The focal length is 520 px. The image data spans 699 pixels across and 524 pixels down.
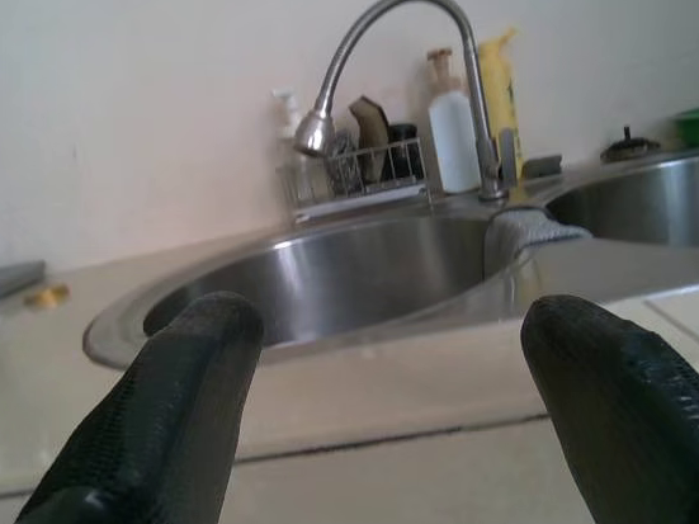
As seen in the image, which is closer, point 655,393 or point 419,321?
point 655,393

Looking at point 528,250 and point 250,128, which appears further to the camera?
point 250,128

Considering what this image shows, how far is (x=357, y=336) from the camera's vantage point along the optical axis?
305 millimetres

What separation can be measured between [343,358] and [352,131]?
480 millimetres

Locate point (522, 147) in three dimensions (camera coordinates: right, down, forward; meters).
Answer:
(0.240, -0.159, 0.710)

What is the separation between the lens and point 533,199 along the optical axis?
57.9 centimetres

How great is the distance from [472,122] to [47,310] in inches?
21.00

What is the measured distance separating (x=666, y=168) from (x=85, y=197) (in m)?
0.81

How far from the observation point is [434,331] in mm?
279

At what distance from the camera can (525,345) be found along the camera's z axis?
10.3cm

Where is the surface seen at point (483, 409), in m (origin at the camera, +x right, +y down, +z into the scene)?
(0.054, 0.059, 0.206)

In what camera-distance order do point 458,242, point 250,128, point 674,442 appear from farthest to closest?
point 250,128 > point 458,242 > point 674,442

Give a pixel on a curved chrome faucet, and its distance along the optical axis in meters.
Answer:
[472, 72], 0.590 meters

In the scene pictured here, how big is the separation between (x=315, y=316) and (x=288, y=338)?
4.5 cm

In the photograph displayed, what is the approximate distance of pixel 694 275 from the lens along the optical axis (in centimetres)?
27.5

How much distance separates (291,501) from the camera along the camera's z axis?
22.2cm

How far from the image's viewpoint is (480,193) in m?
0.63

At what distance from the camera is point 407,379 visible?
23.7cm
